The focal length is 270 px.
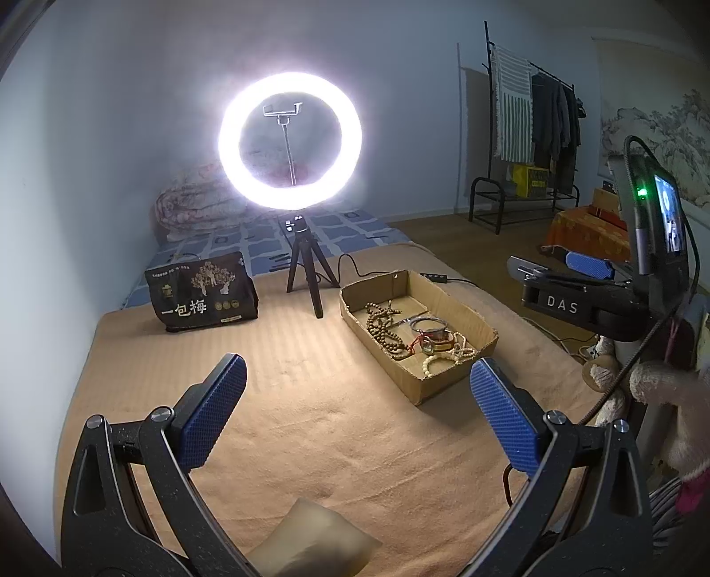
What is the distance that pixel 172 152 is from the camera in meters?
1.25

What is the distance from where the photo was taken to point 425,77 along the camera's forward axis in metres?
1.60

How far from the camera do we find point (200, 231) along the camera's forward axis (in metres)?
1.11

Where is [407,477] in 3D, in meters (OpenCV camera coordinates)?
(0.061, 0.235, 0.259)

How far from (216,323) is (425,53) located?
87.54 inches

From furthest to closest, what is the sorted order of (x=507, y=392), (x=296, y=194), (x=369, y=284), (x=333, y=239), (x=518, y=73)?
1. (x=518, y=73)
2. (x=333, y=239)
3. (x=369, y=284)
4. (x=296, y=194)
5. (x=507, y=392)

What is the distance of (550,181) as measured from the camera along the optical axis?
6.361 feet

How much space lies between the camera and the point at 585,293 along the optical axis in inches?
4.40

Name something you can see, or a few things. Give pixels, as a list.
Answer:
- pale glove (666, 386)

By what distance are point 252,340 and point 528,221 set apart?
96.44 inches

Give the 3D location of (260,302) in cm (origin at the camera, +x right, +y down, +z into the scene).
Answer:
(-22.2, 5.2, 60.8)

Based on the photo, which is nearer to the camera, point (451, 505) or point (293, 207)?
point (451, 505)

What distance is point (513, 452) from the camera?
6.5 cm

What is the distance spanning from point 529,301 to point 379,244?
756mm

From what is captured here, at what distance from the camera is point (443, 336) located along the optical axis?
1.494 feet

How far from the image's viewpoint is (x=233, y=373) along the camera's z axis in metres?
0.10

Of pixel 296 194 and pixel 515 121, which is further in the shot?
pixel 515 121

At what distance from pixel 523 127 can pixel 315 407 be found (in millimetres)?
2337
